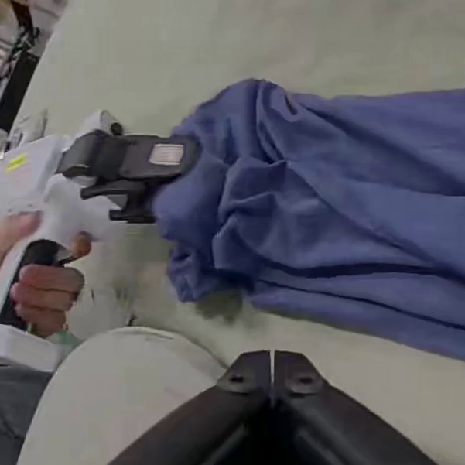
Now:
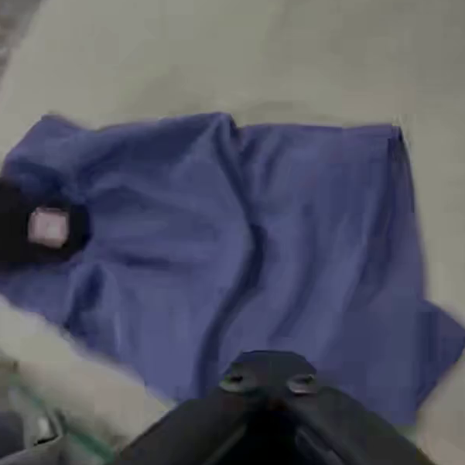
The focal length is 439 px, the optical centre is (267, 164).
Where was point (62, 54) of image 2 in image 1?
[94, 21]
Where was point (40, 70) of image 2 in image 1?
[78, 35]
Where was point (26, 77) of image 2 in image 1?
[67, 42]
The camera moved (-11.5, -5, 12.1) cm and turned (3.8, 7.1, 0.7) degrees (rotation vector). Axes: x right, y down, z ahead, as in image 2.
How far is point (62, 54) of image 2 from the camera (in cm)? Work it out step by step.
Match in image 1: (94, 21)
Lens distortion: too large to triangulate
Depth ≈ 71.5 cm
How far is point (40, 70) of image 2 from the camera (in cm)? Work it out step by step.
Match in image 1: (78, 35)
Lens distortion: too large to triangulate
Depth ≈ 76.2 cm
